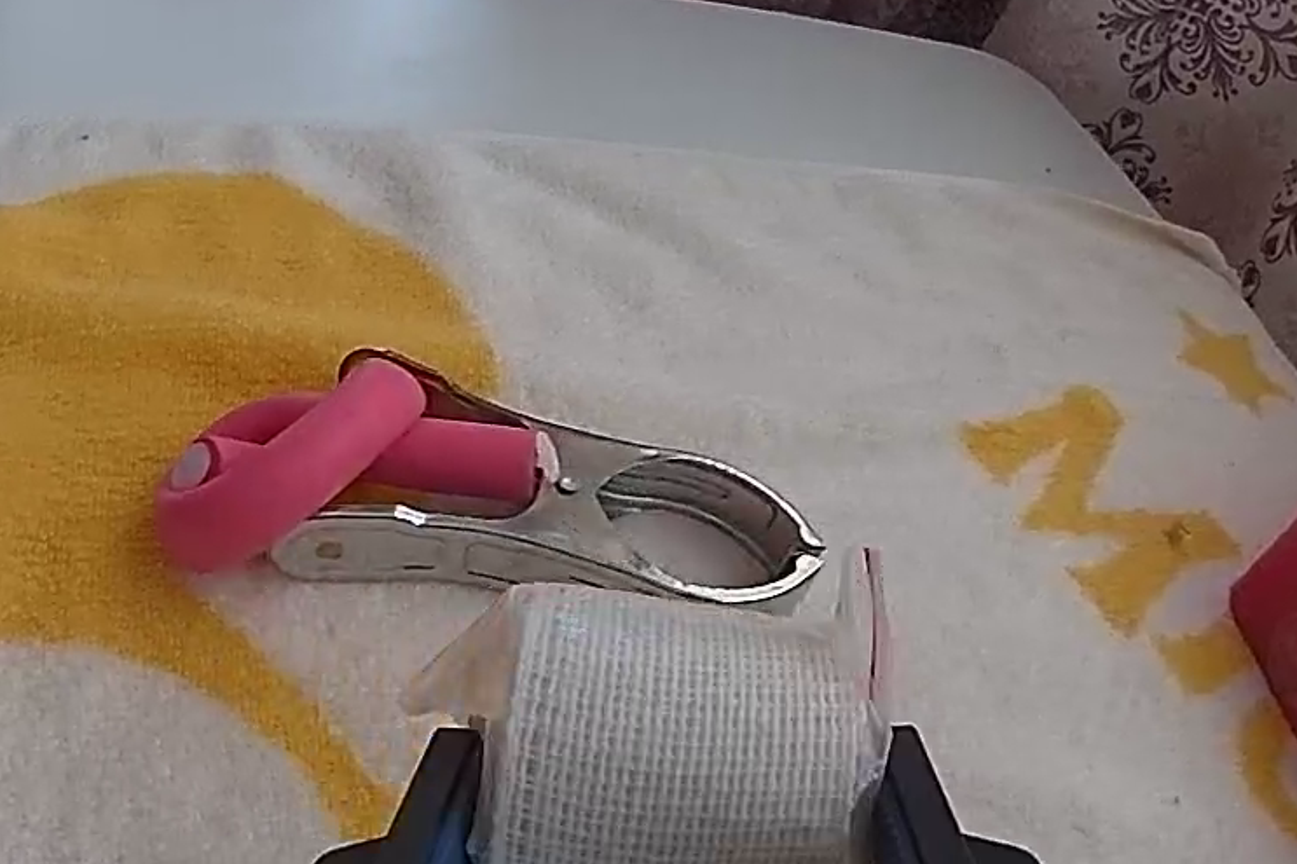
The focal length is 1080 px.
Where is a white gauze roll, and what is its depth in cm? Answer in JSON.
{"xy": [683, 763], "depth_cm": 10.2}
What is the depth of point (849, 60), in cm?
47.5
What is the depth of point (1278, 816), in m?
0.240
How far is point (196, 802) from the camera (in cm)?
17.4
